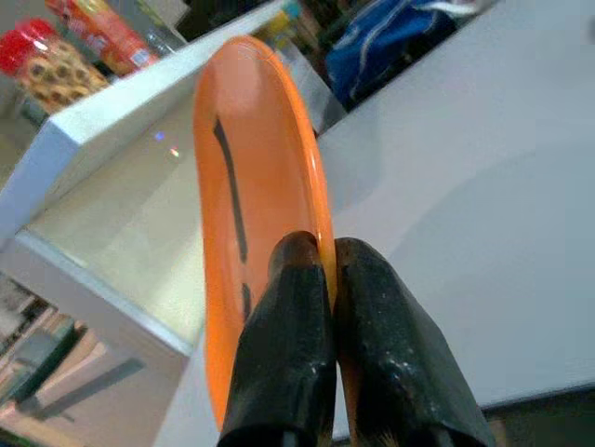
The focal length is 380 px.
Query: Estimate depth: the spot at pixel x=55, y=396.
Options: 85.1cm | 49.4cm
Result: 85.1cm
Query: nearer the camera? the spot at pixel x=234, y=261 or the spot at pixel x=160, y=316
Options: the spot at pixel x=160, y=316 | the spot at pixel x=234, y=261
Result: the spot at pixel x=234, y=261
Query: is the spot at pixel x=255, y=277 behind the spot at pixel x=191, y=325 depth-wise
Options: Yes | No
Result: No
Query: Say the depth of the spot at pixel x=30, y=360.
Options: 41.2cm | 88.2cm
Result: 88.2cm
Query: Could you estimate how far the spot at pixel x=118, y=294 is from the camera?
Options: 33.1cm | 49.9cm
Result: 49.9cm
Query: Q: distance between the spot at pixel x=255, y=277 and the spot at pixel x=191, y=325?
Options: 24.8cm | 14.8cm | 41.6cm | 69.7cm
Result: 41.6cm
